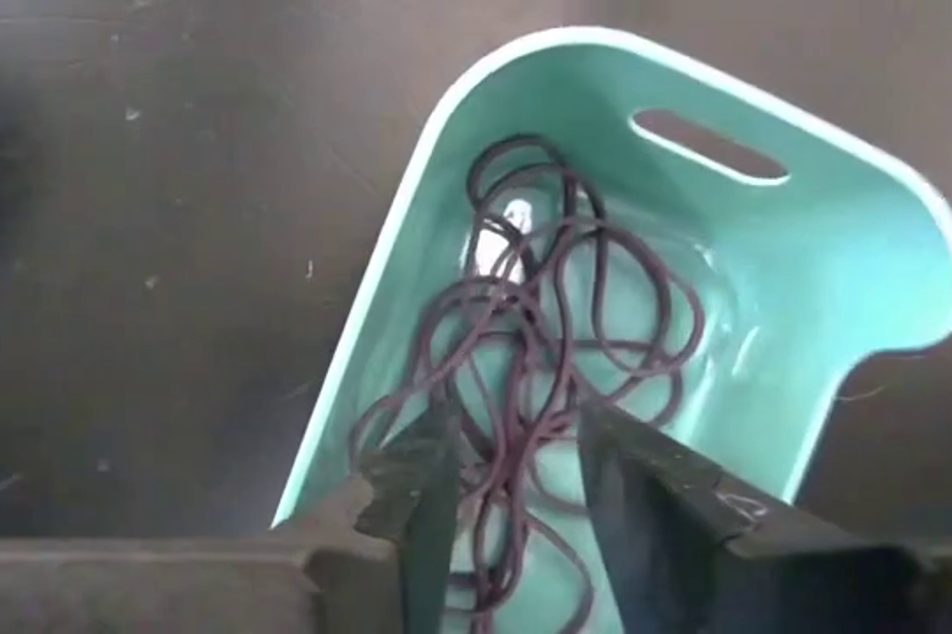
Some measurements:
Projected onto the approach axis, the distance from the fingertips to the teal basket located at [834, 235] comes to 2.0 centimetres.
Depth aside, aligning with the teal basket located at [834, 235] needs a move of 6.5 centimetres to the right and 3.2 centimetres up.
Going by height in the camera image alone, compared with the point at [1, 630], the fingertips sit higher.
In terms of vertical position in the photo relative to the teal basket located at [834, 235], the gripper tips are further down.
